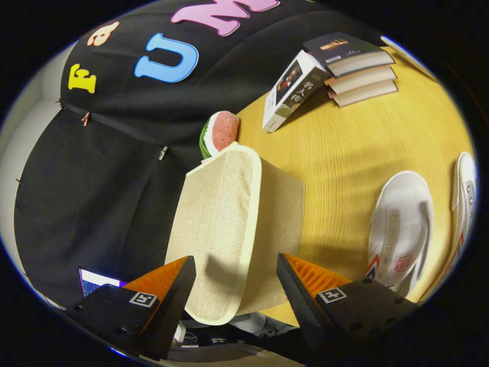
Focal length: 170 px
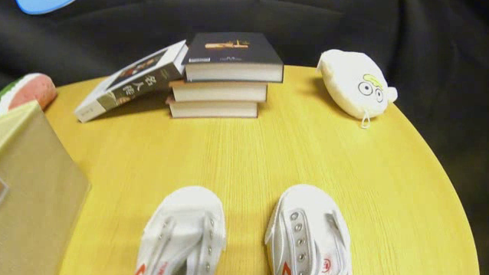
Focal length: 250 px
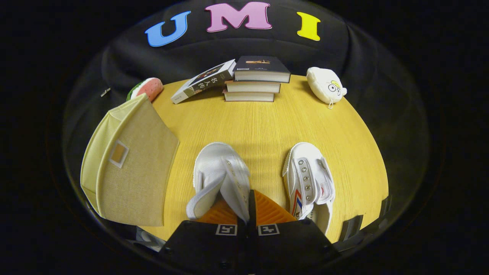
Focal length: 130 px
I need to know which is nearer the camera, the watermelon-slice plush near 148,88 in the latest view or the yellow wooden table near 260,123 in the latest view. It's the yellow wooden table.
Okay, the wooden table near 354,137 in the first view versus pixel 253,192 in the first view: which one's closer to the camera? pixel 253,192 in the first view
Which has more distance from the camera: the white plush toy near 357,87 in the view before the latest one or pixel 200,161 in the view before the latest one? The white plush toy near 357,87 in the view before the latest one.
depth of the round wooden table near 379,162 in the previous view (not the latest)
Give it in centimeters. The round wooden table near 379,162 in the previous view (not the latest) sits about 38.0 cm away.
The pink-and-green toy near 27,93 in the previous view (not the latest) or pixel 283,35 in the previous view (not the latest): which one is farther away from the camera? Pixel 283,35 in the previous view (not the latest), by depth.
